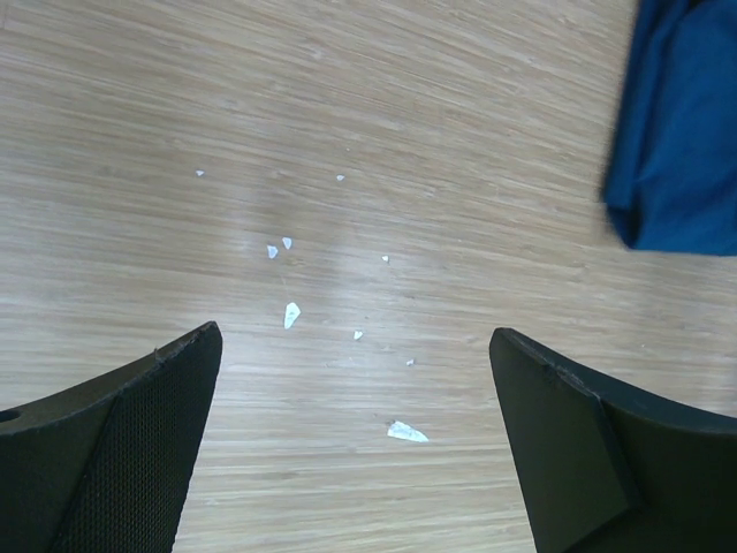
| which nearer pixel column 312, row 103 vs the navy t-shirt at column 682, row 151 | pixel column 312, row 103 |
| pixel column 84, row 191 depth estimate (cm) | 23.2 |
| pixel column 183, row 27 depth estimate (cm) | 23.6 |
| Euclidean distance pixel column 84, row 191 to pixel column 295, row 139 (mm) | 115 |
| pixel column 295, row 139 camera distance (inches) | 10.5 |
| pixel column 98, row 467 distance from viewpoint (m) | 0.079 |
